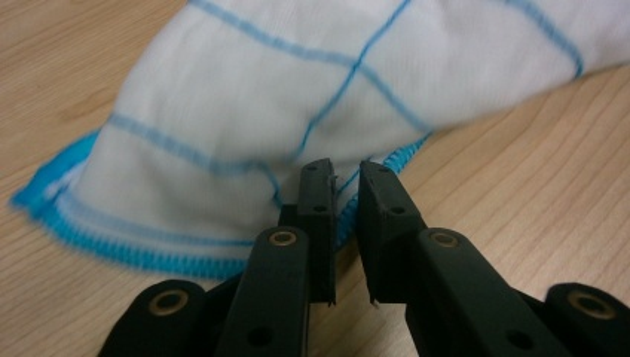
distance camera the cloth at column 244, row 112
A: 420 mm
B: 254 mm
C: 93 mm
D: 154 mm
C
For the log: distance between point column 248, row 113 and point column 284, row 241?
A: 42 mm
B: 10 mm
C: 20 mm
A
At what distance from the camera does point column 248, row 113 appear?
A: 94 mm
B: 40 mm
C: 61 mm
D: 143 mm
A
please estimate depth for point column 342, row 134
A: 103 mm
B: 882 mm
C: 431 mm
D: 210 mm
A
